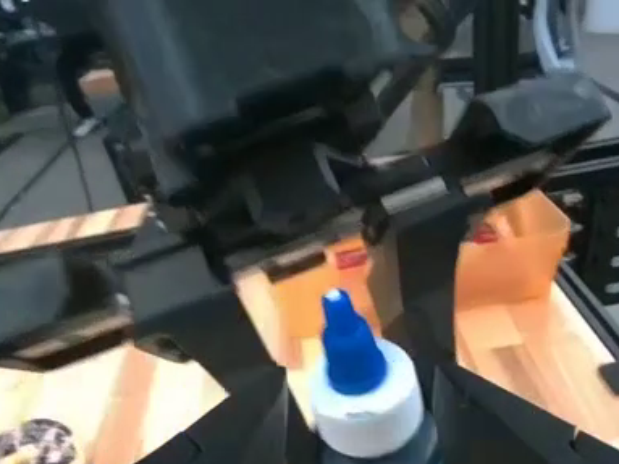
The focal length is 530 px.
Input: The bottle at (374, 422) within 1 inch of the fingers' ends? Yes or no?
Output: Yes
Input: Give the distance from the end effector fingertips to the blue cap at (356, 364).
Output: Around 0.7 centimeters, I'd say.
